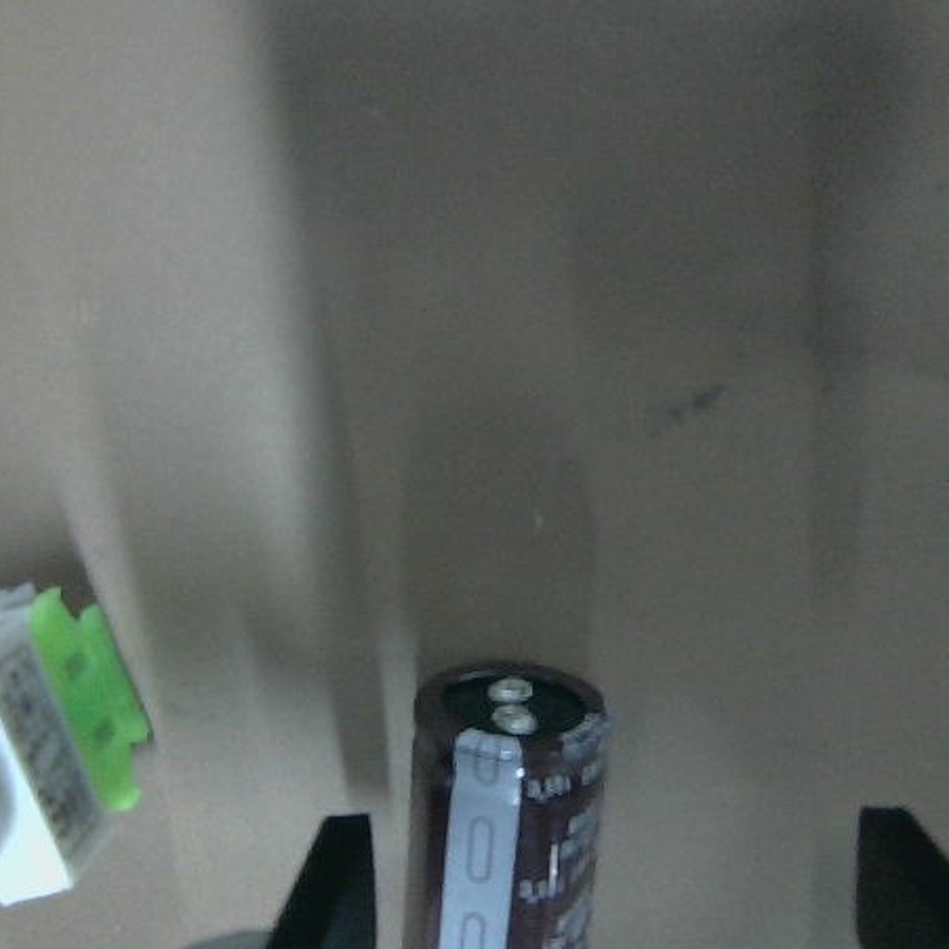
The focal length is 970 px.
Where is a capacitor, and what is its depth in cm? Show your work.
Position in the image: (512, 737)
Opposite edges: (412, 829), (597, 837)
Size in pixels = √((597 - 412)² + (837 - 829)²) = 185 px
True size ≈ 2.7 cm
Distance from the camera = focal length · true size / size in pixels = 970 · 2.7 / 185 = 14.2 cm
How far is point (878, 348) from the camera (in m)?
0.148
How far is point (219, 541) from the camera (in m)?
0.155
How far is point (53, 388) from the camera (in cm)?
14.8
